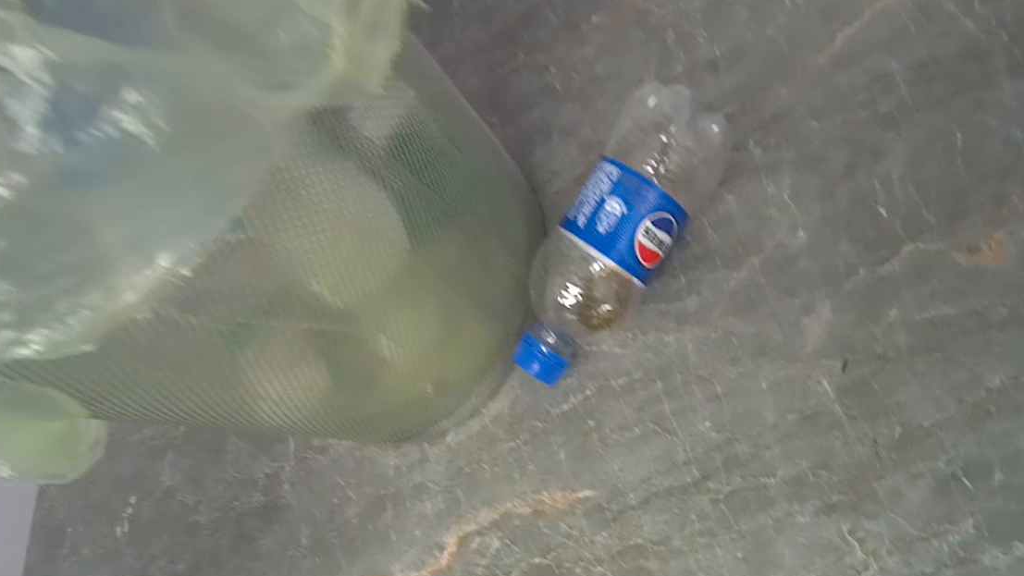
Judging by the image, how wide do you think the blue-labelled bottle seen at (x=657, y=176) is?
I'd say 5.5 cm.
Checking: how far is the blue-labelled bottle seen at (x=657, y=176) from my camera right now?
Somewhere near 31.1 cm.
